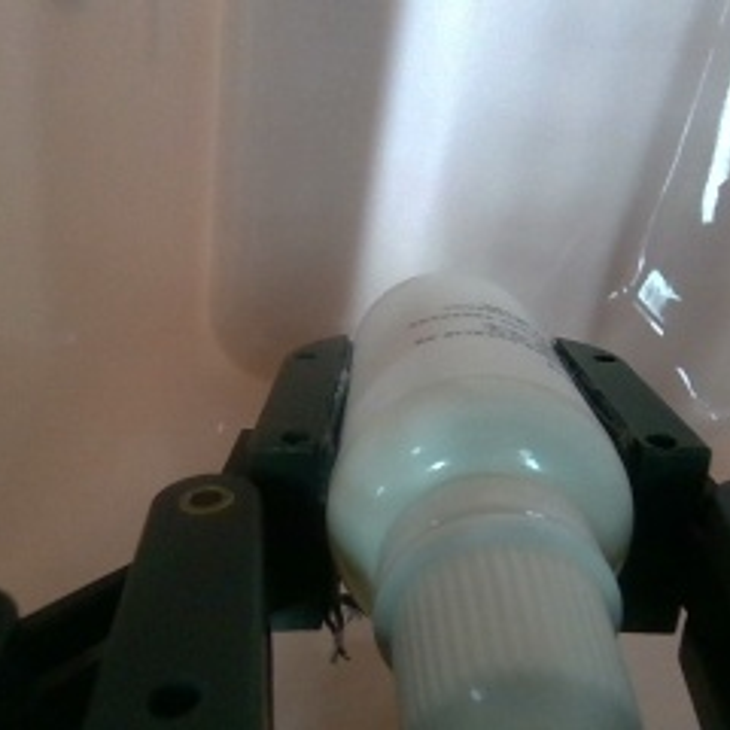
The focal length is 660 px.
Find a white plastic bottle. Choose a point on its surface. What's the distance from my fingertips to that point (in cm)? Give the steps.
Where the fingertips would meet: pixel (434, 415), depth: about 11.2 cm
White plastic bottle: pixel (479, 488), depth: about 6.9 cm
Forward = object depth - fingertip depth = 6.9 - 11.2 = -4.3 cm
Right of the fingertips: about 0.1 cm
Down from the fingertips: about 0.4 cm
Total distance = sqrt(forward^2 + right^2 + down^2) = sqrt((-4.3)^2 + 0.1^2 + 0.4^2) = 4.3 cm
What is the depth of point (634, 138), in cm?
14.1
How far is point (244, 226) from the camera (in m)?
0.154
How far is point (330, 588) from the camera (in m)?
0.082
